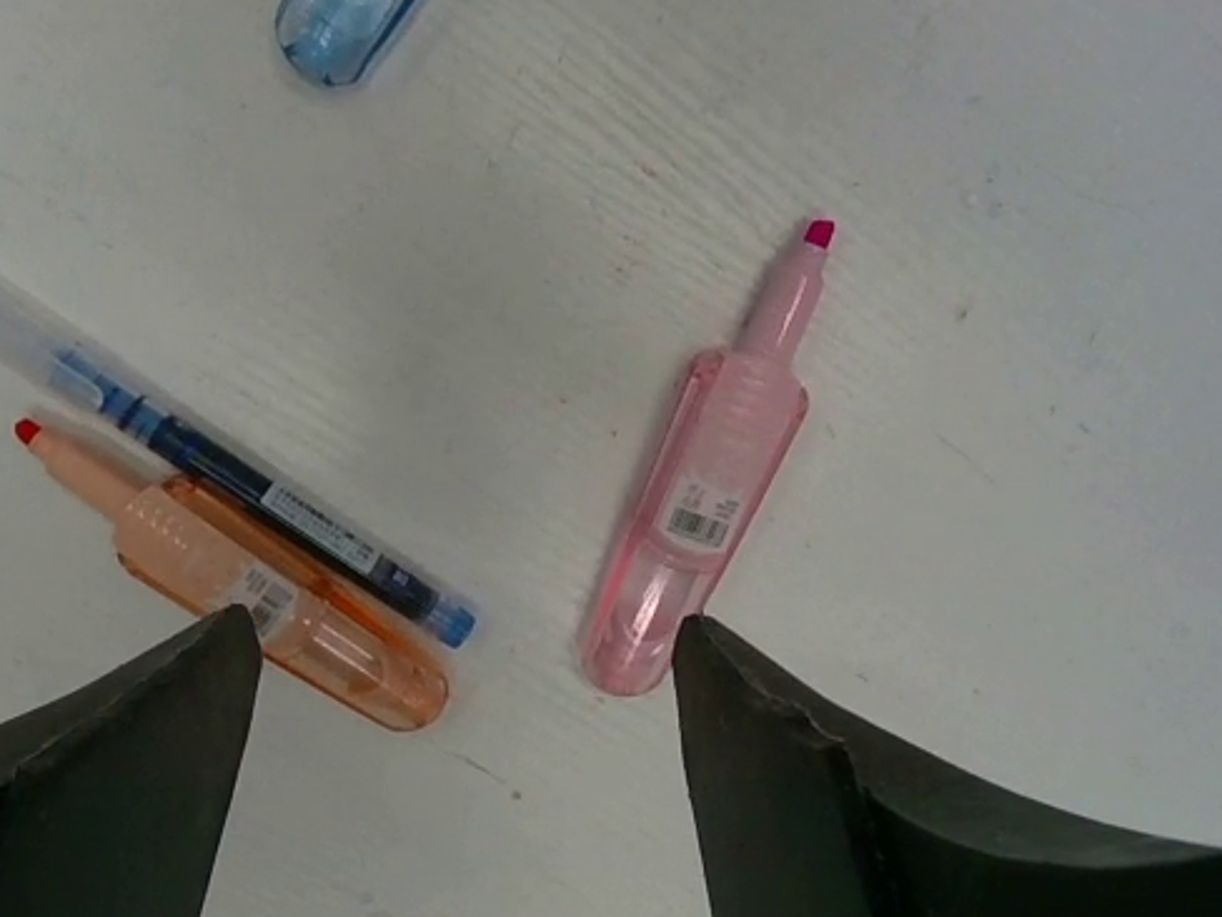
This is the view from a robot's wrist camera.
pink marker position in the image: (704,502)
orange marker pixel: (266,592)
